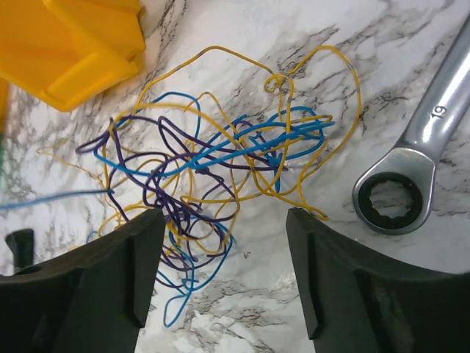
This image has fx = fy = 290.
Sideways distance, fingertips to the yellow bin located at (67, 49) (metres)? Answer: 0.164 metres left or so.
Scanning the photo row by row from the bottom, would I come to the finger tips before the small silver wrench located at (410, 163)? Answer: Yes.
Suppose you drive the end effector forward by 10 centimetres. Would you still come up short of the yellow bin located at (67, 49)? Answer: Yes.
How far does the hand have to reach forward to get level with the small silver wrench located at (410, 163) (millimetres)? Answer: Estimated 10 millimetres.
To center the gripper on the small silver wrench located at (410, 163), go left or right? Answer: The answer is right.
